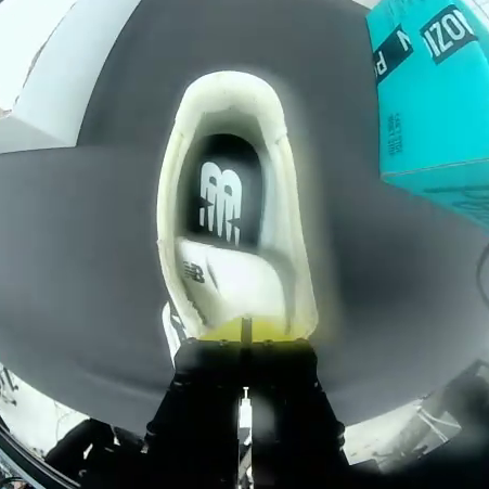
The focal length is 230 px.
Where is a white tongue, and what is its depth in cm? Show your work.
Position in the image: (231, 284)
Edge pixels: (185, 283), (279, 280)
Apparent size = sqrt((279 - 185)^2 + (283 - 280)^2) = 94 px
Physical size ≈ 4.7 cm
Distance = focal length * physical size / apparent size = 230 * 4.7 / 94 = 11.5 cm
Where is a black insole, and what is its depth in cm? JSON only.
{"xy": [221, 181], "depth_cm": 15.8}
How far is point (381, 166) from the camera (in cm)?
21.3
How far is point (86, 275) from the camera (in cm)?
18.2
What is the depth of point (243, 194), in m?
0.161
